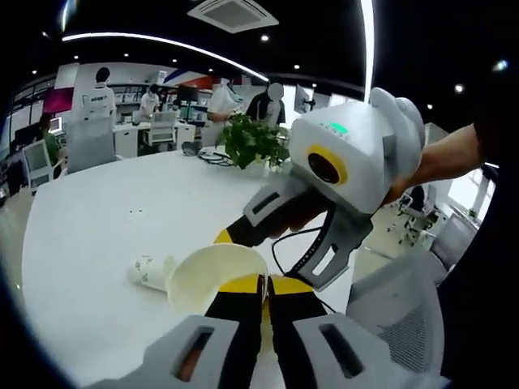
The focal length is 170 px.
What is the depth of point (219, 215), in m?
0.523
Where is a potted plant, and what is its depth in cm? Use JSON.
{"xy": [253, 142], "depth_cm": 72.2}
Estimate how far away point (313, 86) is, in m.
4.595
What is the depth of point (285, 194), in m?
0.147
